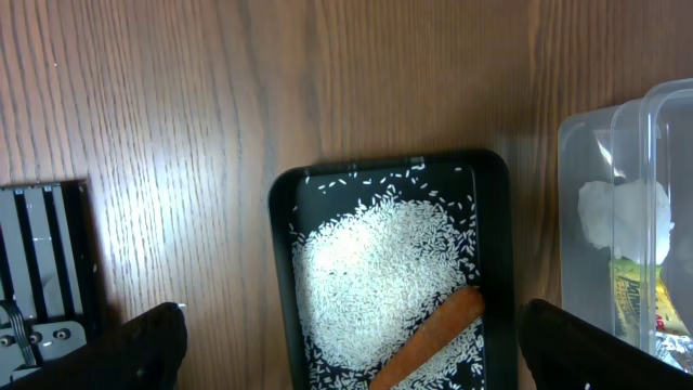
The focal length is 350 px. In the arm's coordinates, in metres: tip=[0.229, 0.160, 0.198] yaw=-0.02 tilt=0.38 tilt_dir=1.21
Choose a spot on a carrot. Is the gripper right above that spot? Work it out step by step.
Carrot: at (460, 309)
Where the gripper would land: (316, 210)
Error right in the picture ≈ 0.122 m
Error up in the picture ≈ -0.083 m
Picture right, in the arm's axes = (cos(yaw), sin(yaw)) = (cos(-0.02), sin(-0.02)) = (1.000, -0.020)
Picture up, in the arm's axes = (-sin(yaw), cos(yaw)) = (0.020, 1.000)
Move = error right · picture right + error up · picture up = 0.122 · (1.000, -0.020) + (-0.083) · (0.020, 1.000) = (0.120, -0.085) m
Goal = tip + move = (0.229, 0.160) + (0.120, -0.085) = (0.349, 0.075) m
Length of the move = √(0.120² + (-0.085)²) = 0.147 m
Lined up (within 0.02 m)? 0.147 ≥ 0.02, so no
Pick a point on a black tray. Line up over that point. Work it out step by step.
Black tray: at (484, 171)
Where the gripper would land: (316, 210)
Error right in the picture ≈ 0.142 m
Error up in the picture ≈ 0.035 m
Picture right, in the arm's axes = (cos(yaw), sin(yaw)) = (cos(-0.02), sin(-0.02)) = (1.000, -0.020)
Picture up, in the arm's axes = (-sin(yaw), cos(yaw)) = (0.020, 1.000)
Move = error right · picture right + error up · picture up = 0.142 · (1.000, -0.020) + 0.035 · (0.020, 1.000) = (0.143, 0.032) m
Goal = tip + move = (0.229, 0.160) + (0.143, 0.032) = (0.372, 0.192) m
Length of the move = √(0.143² + 0.032²) = 0.147 m
Lined up to begin with (within 0.02 m)? 0.147 ≥ 0.02, so no
